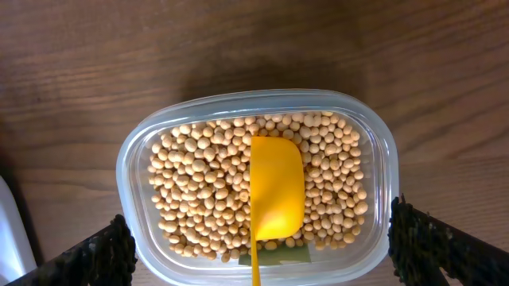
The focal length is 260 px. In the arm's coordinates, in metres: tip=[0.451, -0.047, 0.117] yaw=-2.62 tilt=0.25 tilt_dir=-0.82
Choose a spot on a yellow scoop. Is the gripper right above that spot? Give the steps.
Yellow scoop: pixel (276, 171)
Going straight down, the gripper lands at: (257, 185)
Error right in the image ≈ 0.010 m
Error up in the image ≈ 0.008 m
Image right, in the arm's axes = (cos(yaw), sin(yaw)) = (cos(-2.62), sin(-2.62)) = (-0.867, -0.498)
Image up, in the arm's axes = (-sin(yaw), cos(yaw)) = (0.498, -0.867)
Move = error right × image right + error up × image up = 0.010 × (-0.867, -0.498) + 0.008 × (0.498, -0.867) = (-0.005, -0.012) m
New position = tip + move = (0.451, -0.047) + (-0.005, -0.012) = (0.446, -0.059) m
Distance to move = √((-0.005)² + (-0.012)²) = 0.013 m
Lined up (within 0.02 m)? 0.013 < 0.02, so yes
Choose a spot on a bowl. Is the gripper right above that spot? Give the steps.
Bowl: pixel (336, 266)
Going straight down, the gripper lands at: (257, 185)
Error right in the image ≈ 0.050 m
Error up in the image ≈ -0.055 m
Image right, in the arm's axes = (cos(yaw), sin(yaw)) = (cos(-2.62), sin(-2.62)) = (-0.867, -0.498)
Image up, in the arm's axes = (-sin(yaw), cos(yaw)) = (0.498, -0.867)
Move = error right × image right + error up × image up = 0.050 × (-0.867, -0.498) + (-0.055) × (0.498, -0.867) = (-0.071, 0.023) m
New position = tip + move = (0.451, -0.047) + (-0.071, 0.023) = (0.380, -0.024) m
Distance to move = √((-0.071)² + 0.023²) = 0.075 m
Lined up (within 0.02 m)? 0.075 ≥ 0.02, so no
